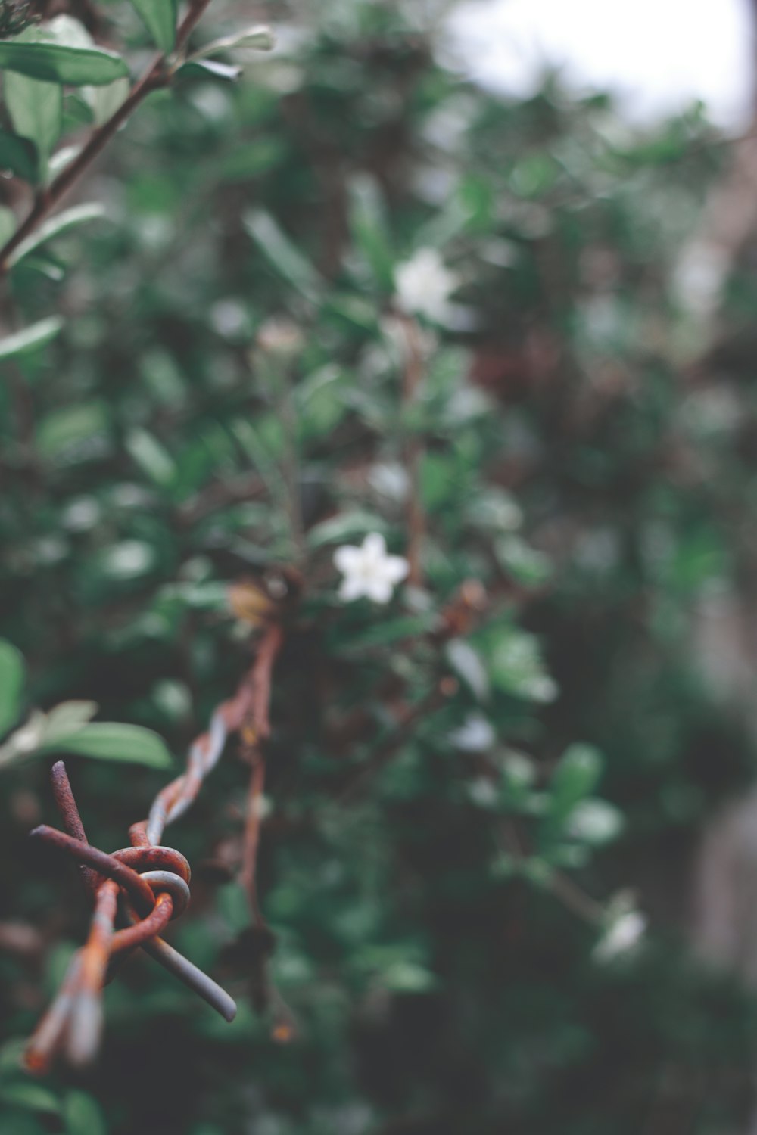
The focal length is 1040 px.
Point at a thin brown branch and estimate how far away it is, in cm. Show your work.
Location: (258, 760)
Opposite edges: (256, 923), (269, 623)
Span in pixels = sqrt((269 - 256)**2 + (923 - 623)**2) = 300 px
Physical span ~ 6.5 cm
Distance = focal length * physical span / span in pixels = 1040 * 6.5 / 300 = 22.5 cm
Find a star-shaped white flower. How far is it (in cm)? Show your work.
Location: (369, 570)
Opposite edges: (336, 567), (406, 572)
Span in pixels = sqrt((406 - 336)**2 + (572 - 567)**2) = 70 px
Physical span ~ 1.7 cm
Distance = focal length * physical span / span in pixels = 1040 * 1.7 / 70 = 25.3 cm
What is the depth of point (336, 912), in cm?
29.9
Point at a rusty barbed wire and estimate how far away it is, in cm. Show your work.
Location: (132, 897)
Opposite edges: (43, 1071), (254, 665)
Span in pixels = sqrt((254 - 43)**2 + (1071 - 665)**2) = 458 px
Physical span ~ 7.0 cm
Distance = focal length * physical span / span in pixels = 1040 * 7.0 / 458 = 15.9 cm
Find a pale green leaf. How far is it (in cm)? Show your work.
Location: (116, 744)
Opposite edges: (43, 744), (169, 753)
Span in pixels = sqrt((169 - 43)**2 + (753 - 744)**2) = 126 px
Physical span ~ 2.8 cm
Distance = focal length * physical span / span in pixels = 1040 * 2.8 / 126 = 23.1 cm
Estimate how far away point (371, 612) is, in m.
0.256
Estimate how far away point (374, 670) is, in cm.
26.8
